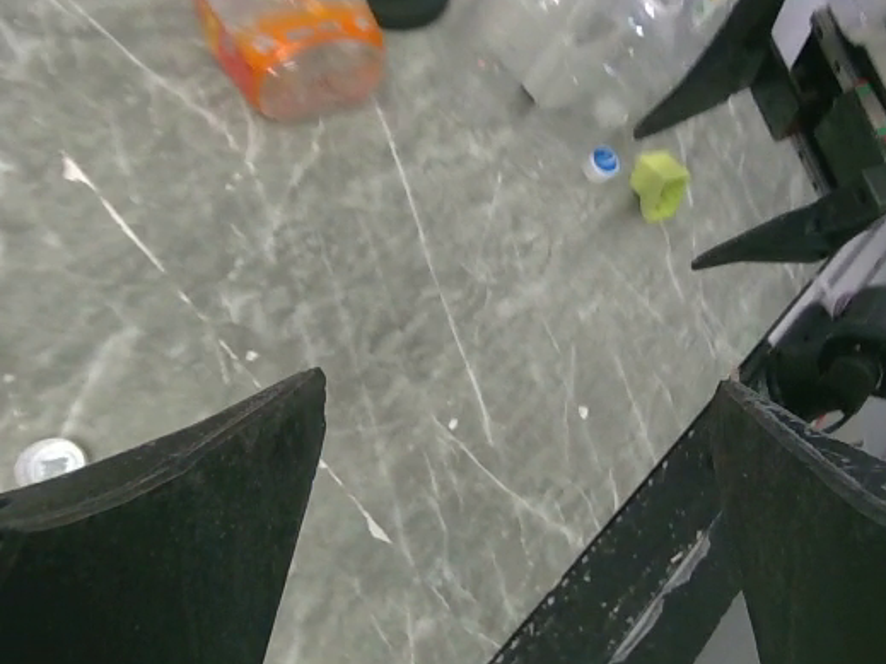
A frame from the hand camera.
Which horizontal direction in the camera image points from the orange bottle at <294, 33> toward the white cap at <52, 458>: right or left?
Answer:
left
Looking at a see-through print of this image from the printed side, is the white cap at <52, 458> to the right or left of the orange bottle at <294, 33>?
Answer:
left
